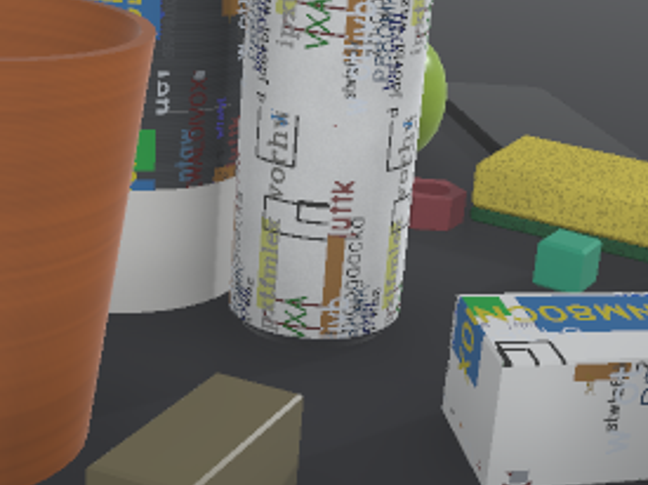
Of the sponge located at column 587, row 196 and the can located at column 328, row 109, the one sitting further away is the sponge.
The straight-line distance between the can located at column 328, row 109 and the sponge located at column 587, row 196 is 0.161 m.
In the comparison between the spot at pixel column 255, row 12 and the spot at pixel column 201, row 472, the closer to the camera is the spot at pixel column 201, row 472.
